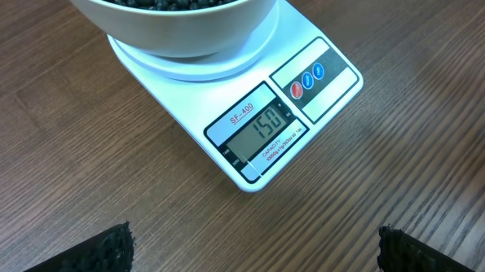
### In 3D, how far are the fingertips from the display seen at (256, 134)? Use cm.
12.0 cm

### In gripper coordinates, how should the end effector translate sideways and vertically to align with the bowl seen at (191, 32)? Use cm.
left: 3.9 cm, up: 6.5 cm

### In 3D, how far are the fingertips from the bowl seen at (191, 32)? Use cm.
11.7 cm

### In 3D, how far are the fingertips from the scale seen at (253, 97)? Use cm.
14.0 cm

